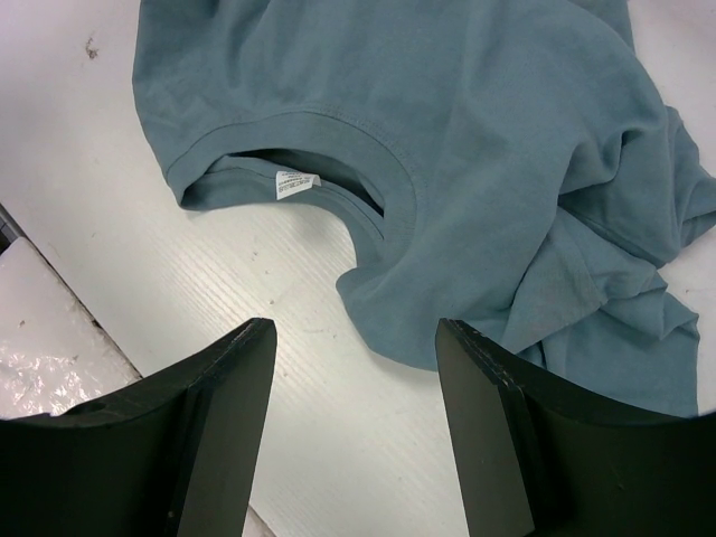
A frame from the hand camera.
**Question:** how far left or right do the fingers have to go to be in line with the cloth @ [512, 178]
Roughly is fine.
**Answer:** Right: 7 cm

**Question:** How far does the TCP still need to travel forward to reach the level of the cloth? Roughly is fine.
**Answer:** 8 cm

